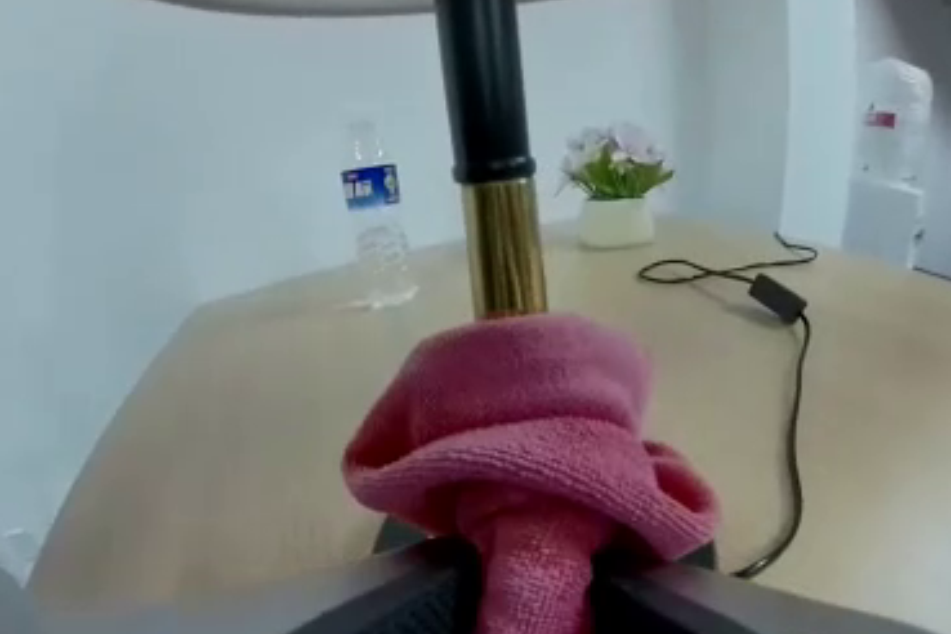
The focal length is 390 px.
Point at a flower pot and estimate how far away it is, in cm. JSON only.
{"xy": [619, 222], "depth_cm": 60.8}
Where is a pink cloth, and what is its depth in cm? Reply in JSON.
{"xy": [506, 434], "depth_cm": 9.4}
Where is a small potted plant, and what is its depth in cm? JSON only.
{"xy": [614, 163], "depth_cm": 54.5}
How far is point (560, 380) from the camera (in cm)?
10.0
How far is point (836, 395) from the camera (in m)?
0.238
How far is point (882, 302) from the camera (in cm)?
37.1
